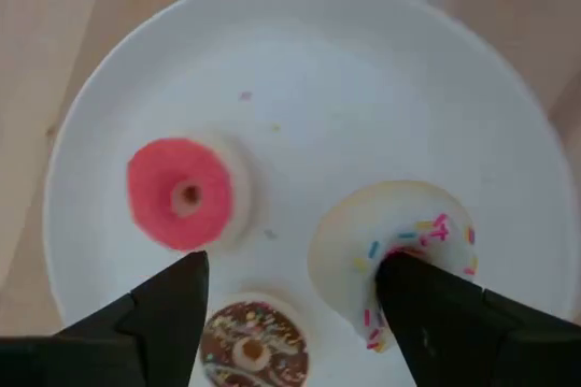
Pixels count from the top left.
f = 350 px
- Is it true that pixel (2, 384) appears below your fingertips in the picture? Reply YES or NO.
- YES.
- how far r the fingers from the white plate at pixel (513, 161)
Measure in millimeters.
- approx 86 mm
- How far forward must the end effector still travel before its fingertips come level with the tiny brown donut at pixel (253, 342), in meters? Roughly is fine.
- Close to 0.02 m.
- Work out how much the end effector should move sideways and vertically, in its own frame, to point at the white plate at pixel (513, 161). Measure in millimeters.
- The in-plane displacement from the gripper axis to the white plate at pixel (513, 161) amounts to 80 mm to the right and 26 mm up.
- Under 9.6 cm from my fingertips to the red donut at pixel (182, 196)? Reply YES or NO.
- YES
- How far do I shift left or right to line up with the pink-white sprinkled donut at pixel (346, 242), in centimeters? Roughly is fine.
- 2 cm to the right.
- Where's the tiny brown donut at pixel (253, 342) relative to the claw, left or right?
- The tiny brown donut at pixel (253, 342)? left.
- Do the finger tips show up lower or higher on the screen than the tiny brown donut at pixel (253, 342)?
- The finger tips are higher in the 2D image.
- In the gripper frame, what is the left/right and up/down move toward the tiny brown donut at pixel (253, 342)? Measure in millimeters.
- The gripper should go 12 mm to the left and 53 mm down.
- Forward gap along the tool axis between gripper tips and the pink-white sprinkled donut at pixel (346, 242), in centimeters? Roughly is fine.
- Close to 1 cm.
